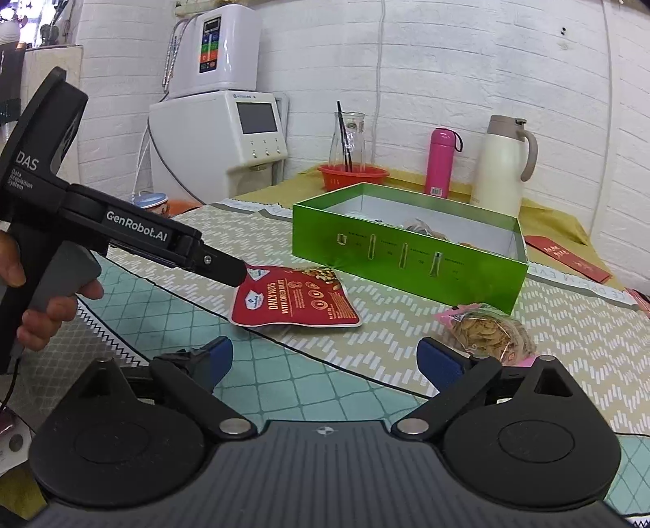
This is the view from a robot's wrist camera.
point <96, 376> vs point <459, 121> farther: point <459, 121>
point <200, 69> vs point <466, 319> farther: point <200, 69>
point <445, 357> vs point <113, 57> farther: point <113, 57>
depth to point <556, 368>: 70mm
